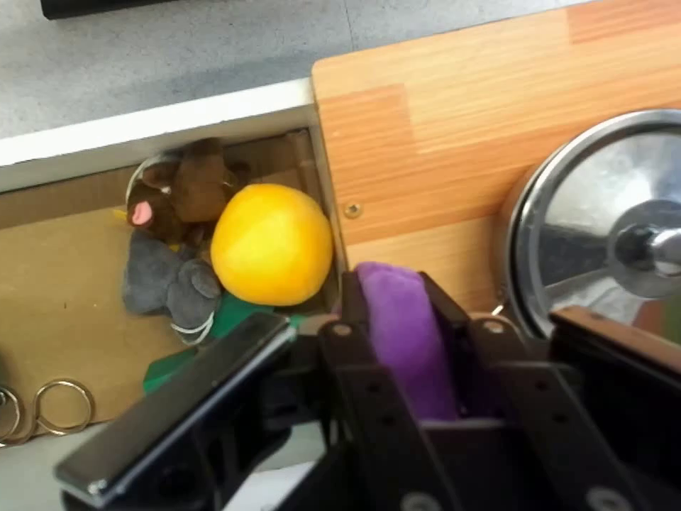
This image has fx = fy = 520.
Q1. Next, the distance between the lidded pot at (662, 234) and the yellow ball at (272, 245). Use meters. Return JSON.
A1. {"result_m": 0.160}

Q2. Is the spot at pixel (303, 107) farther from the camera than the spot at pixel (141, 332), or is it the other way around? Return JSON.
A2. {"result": "spot at pixel (141, 332)"}

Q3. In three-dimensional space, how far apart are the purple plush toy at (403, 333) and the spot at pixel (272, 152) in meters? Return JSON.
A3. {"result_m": 0.185}

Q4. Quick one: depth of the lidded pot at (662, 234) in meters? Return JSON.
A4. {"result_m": 0.199}

